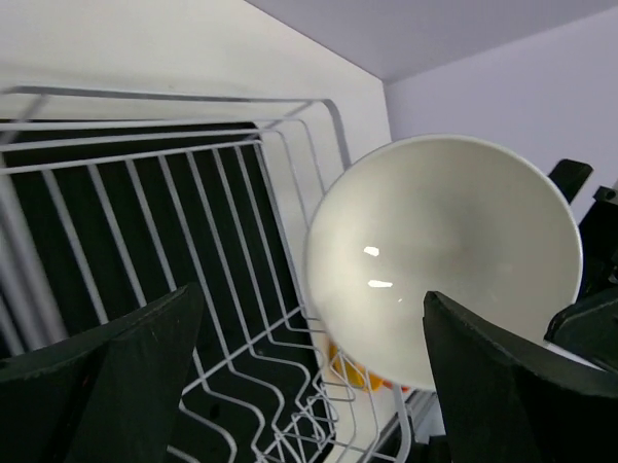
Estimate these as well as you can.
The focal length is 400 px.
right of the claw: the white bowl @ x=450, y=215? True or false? True.
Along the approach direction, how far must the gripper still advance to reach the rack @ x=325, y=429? Approx. 6.3cm.
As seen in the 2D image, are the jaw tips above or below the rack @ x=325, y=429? The jaw tips appear above the rack @ x=325, y=429 in the 2D image.
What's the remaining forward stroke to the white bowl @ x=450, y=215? 5.2cm in the pointing direction.
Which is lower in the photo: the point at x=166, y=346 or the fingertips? The point at x=166, y=346 is lower in the photo.
